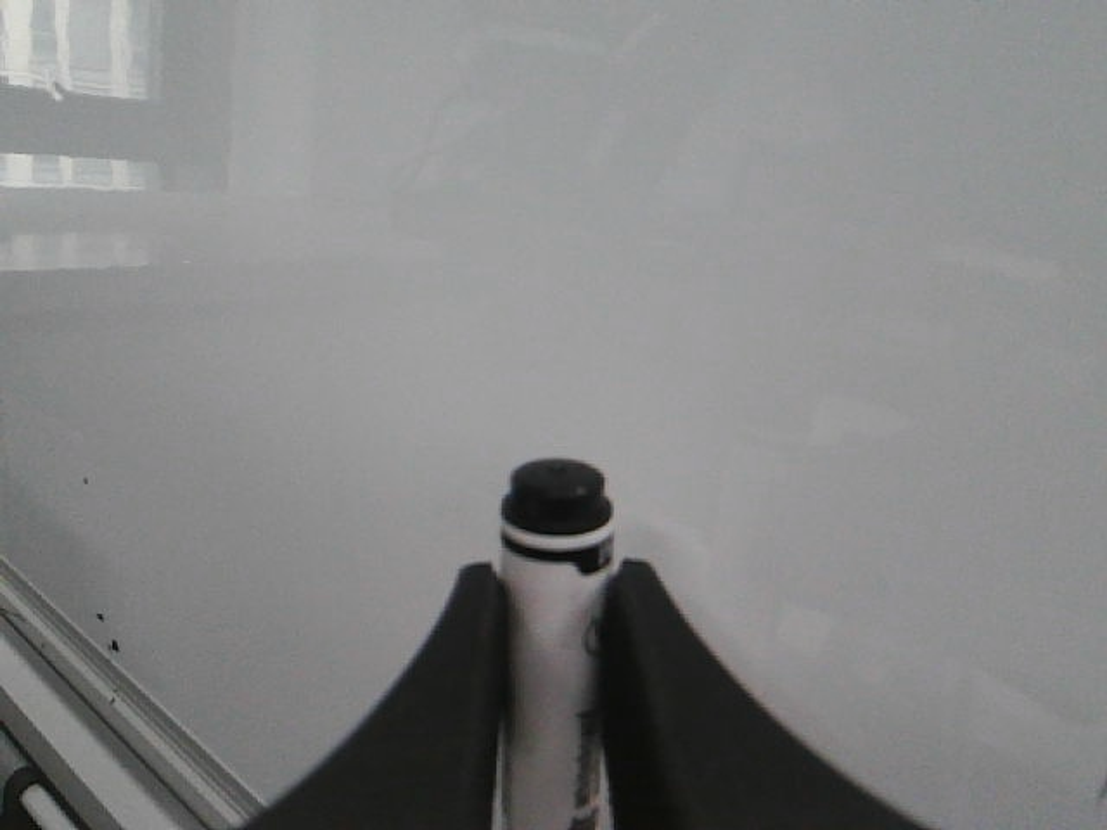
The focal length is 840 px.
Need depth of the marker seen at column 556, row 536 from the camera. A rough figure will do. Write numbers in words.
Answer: eleven centimetres
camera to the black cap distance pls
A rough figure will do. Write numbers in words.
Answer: eleven centimetres
